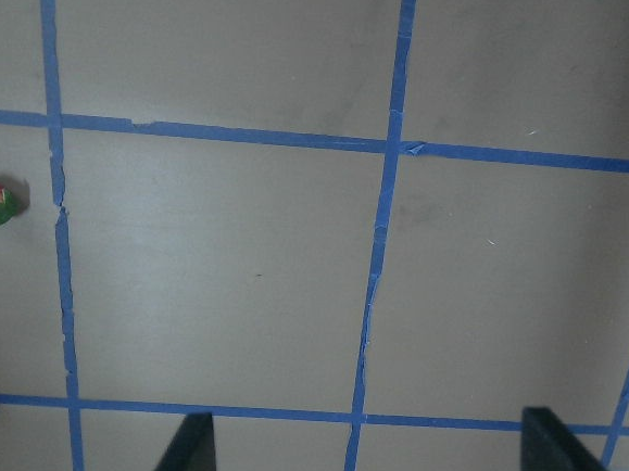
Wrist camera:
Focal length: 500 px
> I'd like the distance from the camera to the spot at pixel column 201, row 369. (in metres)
~0.423 meters
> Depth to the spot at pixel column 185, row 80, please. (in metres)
~0.356 meters
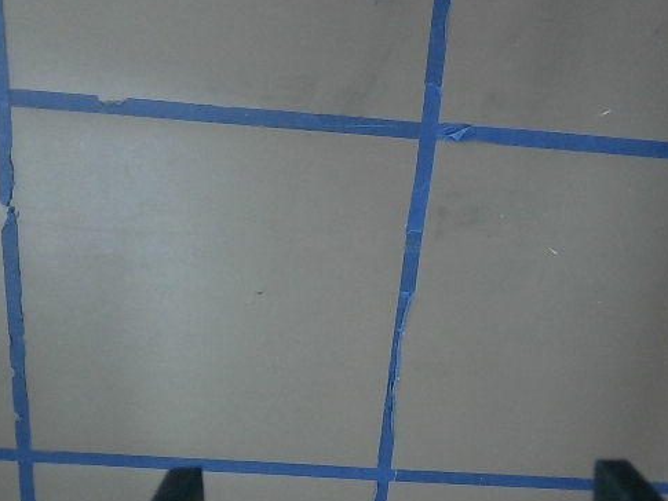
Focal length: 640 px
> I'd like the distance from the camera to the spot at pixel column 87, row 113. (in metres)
~0.365 meters
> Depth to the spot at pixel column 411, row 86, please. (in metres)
~0.364 meters
